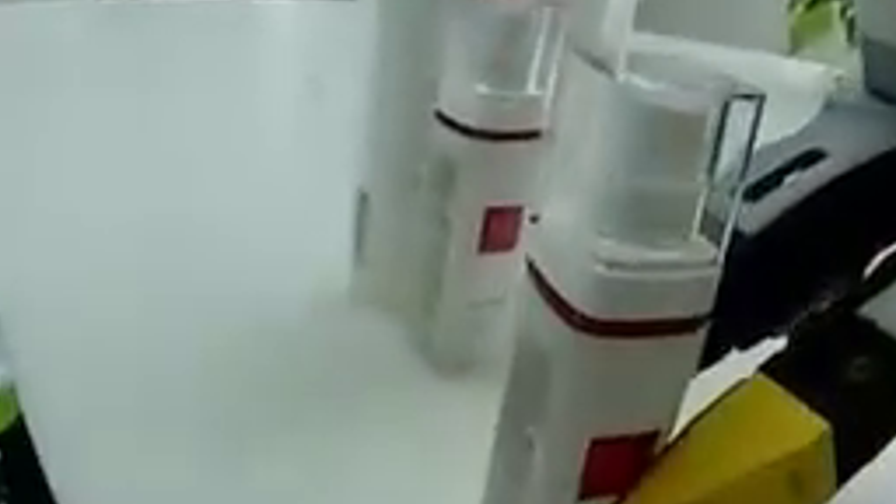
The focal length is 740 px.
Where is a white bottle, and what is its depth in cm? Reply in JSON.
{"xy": [624, 243], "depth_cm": 11.2}
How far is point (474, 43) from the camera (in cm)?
20.7
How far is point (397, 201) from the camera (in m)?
0.244
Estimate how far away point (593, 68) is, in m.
0.108
